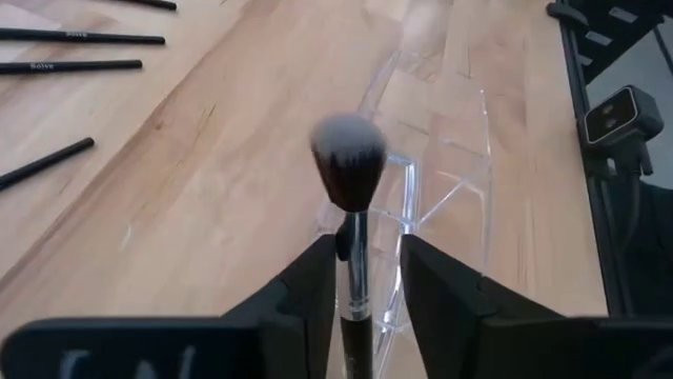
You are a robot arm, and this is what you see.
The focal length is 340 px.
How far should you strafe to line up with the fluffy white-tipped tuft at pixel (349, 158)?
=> 7 millimetres left
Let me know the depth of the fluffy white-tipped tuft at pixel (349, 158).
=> about 89 millimetres
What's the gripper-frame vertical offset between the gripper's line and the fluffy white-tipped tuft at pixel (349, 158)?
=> 33 millimetres up
